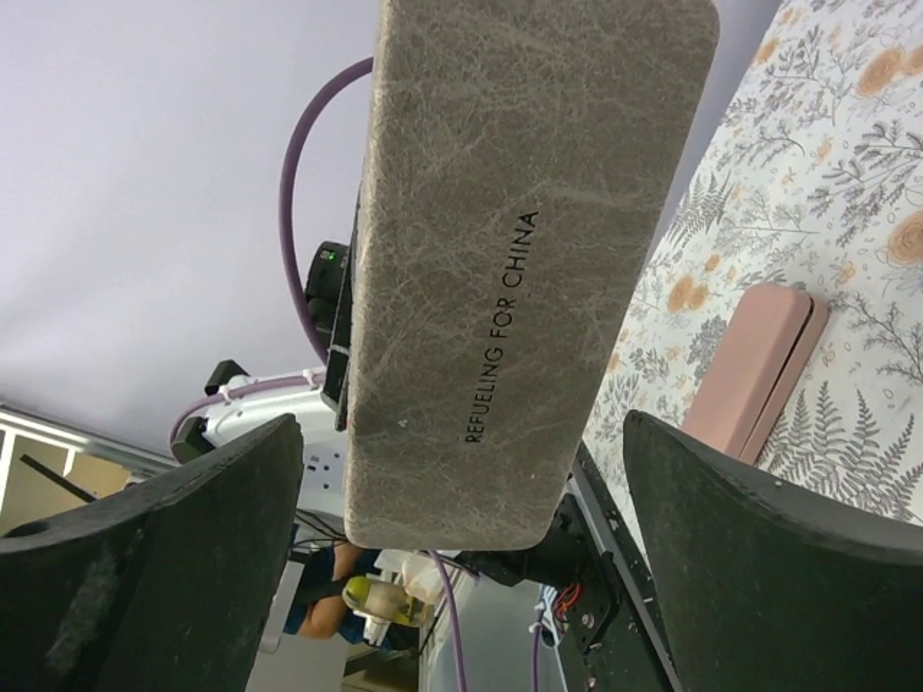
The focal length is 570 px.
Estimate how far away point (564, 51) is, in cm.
10.2
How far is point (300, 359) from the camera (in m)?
0.871
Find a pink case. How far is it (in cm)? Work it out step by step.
Position in the image: (776, 325)
Edge pixels: (717, 349), (793, 387)
Size in the image = √((793 − 717)² + (387 − 349)²) = 85 px
True size ≈ 6.7 cm
Depth = focal length × true size ÷ size in the image = 570 × 6.7 ÷ 85 = 44.9 cm
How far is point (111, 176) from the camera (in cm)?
76.5
